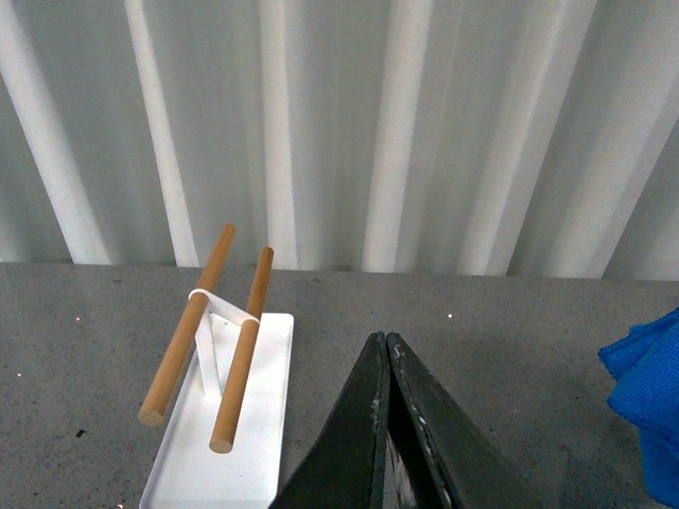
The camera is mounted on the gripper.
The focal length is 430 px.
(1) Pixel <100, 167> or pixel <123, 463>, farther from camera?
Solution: pixel <100, 167>
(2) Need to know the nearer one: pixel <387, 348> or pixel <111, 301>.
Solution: pixel <387, 348>
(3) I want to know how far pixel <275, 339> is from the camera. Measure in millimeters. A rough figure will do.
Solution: 517
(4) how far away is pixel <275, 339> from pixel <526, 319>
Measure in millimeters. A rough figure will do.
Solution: 344
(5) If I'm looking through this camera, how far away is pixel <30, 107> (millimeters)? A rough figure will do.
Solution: 506
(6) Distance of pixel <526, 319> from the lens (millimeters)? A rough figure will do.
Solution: 583
